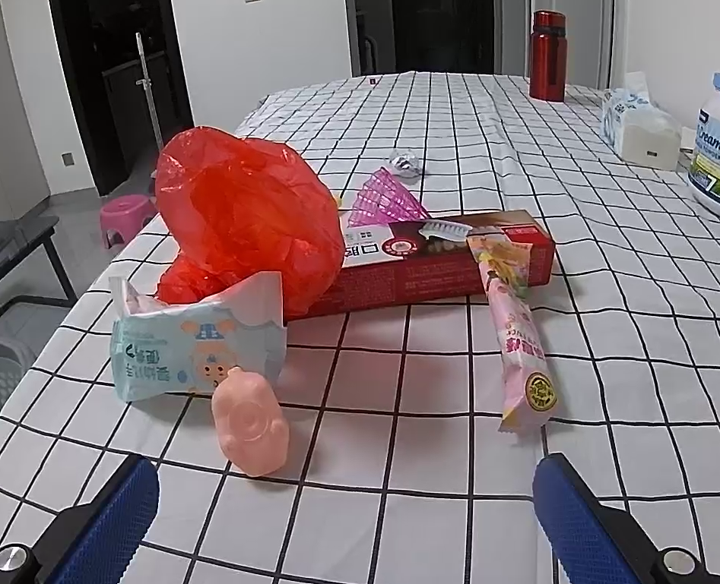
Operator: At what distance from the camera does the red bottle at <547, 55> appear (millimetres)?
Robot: Roughly 774 mm from the viewpoint.
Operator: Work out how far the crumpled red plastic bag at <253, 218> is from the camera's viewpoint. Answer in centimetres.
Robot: That's 20 cm.
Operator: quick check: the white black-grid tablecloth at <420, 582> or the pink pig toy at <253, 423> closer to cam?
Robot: The white black-grid tablecloth sits closer.
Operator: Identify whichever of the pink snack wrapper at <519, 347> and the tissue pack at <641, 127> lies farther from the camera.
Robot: The tissue pack is further.
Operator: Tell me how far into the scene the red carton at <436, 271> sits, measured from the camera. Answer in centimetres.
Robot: 30 cm or so.
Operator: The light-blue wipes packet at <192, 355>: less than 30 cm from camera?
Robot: yes
